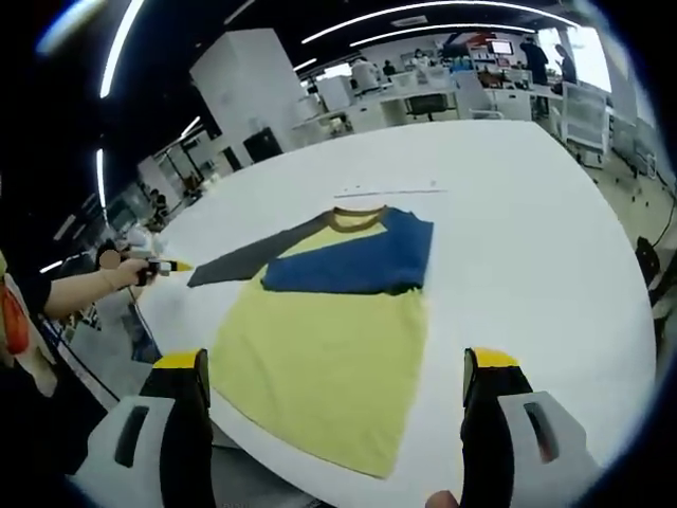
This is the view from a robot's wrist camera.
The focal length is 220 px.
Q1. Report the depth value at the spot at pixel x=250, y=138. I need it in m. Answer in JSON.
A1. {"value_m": 2.492}

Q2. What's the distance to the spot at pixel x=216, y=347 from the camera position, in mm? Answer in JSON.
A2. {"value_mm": 351}

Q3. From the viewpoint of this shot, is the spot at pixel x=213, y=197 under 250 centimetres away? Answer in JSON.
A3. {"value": true}

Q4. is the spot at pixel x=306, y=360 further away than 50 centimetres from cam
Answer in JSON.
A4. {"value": false}

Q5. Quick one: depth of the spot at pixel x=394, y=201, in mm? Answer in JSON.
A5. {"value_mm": 470}

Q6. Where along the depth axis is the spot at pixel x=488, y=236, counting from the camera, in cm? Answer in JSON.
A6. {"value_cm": 30.6}

